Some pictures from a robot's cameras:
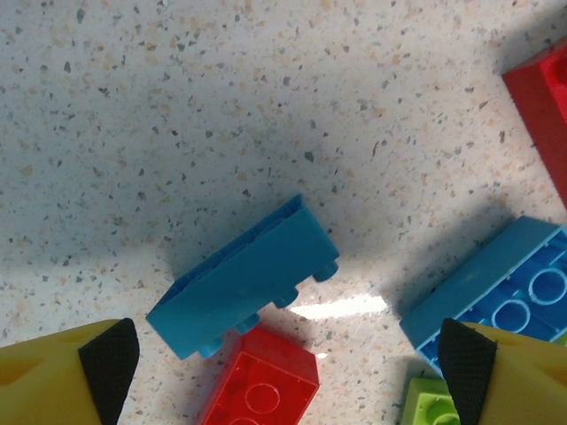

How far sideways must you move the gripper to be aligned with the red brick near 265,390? 8 mm left
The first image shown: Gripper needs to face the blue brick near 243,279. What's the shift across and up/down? 15 mm left, 3 mm up
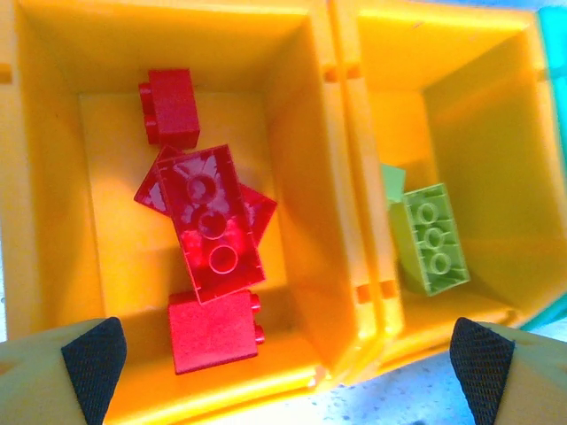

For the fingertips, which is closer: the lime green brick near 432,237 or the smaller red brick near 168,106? the smaller red brick
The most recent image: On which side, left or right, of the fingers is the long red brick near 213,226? left
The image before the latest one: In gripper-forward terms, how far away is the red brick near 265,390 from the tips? 16 mm
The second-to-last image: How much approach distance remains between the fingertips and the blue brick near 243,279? 21 mm
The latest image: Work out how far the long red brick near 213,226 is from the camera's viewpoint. 152 mm
